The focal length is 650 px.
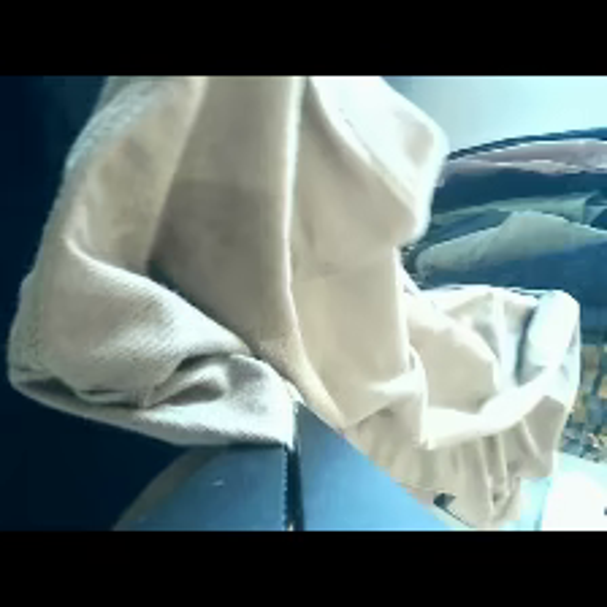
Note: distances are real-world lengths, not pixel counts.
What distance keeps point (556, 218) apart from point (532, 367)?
2.865 ft

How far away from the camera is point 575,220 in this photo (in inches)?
48.50

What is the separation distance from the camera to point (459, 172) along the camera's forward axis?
1451mm

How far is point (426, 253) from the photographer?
1.538m

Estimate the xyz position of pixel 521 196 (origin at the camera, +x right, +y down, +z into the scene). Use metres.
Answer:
(0.490, -0.245, 1.341)

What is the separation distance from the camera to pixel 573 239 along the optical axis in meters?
1.240

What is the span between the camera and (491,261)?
4.562 ft

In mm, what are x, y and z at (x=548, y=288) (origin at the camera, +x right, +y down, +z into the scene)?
(519, -52, 1275)

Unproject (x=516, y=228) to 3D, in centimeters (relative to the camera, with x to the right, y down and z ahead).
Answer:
(48.2, -17.9, 134.9)

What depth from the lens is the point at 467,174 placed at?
144.1 cm

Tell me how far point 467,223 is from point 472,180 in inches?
3.75

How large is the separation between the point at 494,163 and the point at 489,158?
0.073ft

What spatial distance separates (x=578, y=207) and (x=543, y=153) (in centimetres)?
15.0

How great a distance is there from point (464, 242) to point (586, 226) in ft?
0.961

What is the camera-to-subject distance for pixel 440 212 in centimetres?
150.5

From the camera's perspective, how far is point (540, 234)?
1.299 metres

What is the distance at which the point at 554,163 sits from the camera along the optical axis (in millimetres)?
1283
